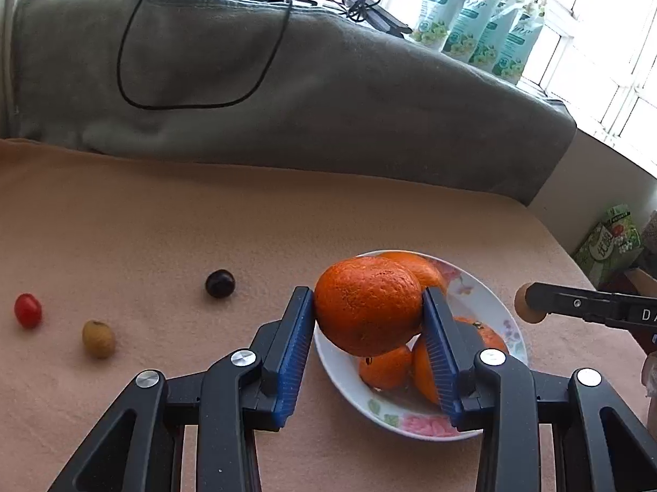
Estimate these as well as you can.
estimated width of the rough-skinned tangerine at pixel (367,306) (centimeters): 3.7
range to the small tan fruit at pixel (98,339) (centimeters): 14.7
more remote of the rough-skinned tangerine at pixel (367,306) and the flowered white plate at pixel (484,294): flowered white plate
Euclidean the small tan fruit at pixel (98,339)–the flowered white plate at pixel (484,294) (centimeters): 32.0
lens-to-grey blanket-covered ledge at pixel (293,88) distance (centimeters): 31.3
